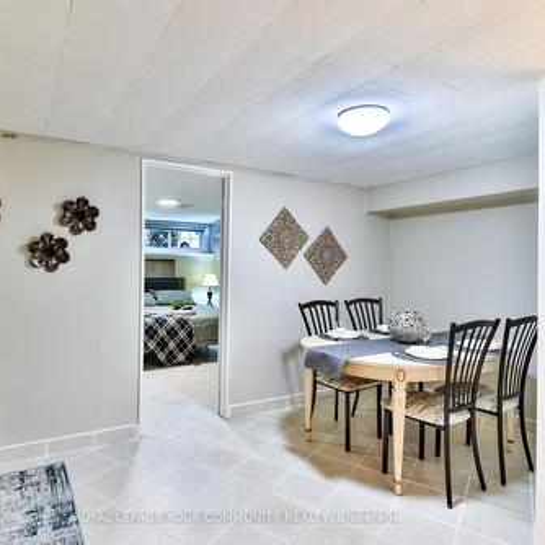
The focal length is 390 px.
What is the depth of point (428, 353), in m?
2.511
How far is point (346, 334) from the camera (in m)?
3.094
